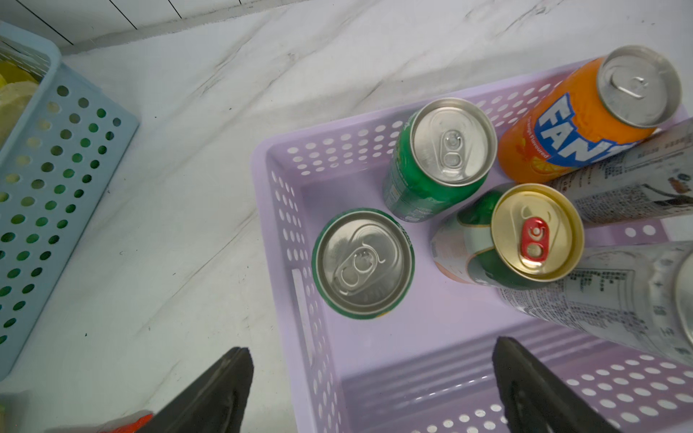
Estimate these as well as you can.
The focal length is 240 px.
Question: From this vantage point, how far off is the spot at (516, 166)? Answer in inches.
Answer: 9.2 inches

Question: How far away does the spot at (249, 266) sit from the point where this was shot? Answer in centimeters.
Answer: 24.5 centimeters

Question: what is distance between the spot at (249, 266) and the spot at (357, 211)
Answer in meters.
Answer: 0.161 meters

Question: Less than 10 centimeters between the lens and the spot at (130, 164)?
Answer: no

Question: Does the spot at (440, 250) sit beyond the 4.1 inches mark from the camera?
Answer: yes

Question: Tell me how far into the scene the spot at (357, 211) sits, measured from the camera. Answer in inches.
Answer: 5.4 inches

